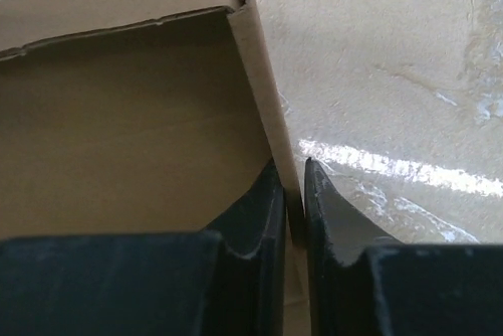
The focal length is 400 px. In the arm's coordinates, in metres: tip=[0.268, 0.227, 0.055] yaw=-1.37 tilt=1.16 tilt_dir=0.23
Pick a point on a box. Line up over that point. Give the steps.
Box: at (128, 145)
Going straight down, the gripper lands at: (296, 168)
Offset right in the image ~ -0.064 m
Offset up in the image ~ 0.009 m
Image right, in the arm's axes = (cos(yaw), sin(yaw)) = (cos(-1.37), sin(-1.37)) = (0.199, -0.980)
Image up, in the arm's axes = (-sin(yaw), cos(yaw)) = (0.980, 0.199)
Move = offset right * image right + offset up * image up = -0.064 * (0.199, -0.980) + 0.009 * (0.980, 0.199) = (-0.004, 0.065) m
Target = tip + move = (0.268, 0.227) + (-0.004, 0.065) = (0.264, 0.292) m
Distance to move = sqrt((-0.004)**2 + 0.065**2) = 0.065 m
Lined up already (within 0.02 m)? 0.065 >= 0.02, so no
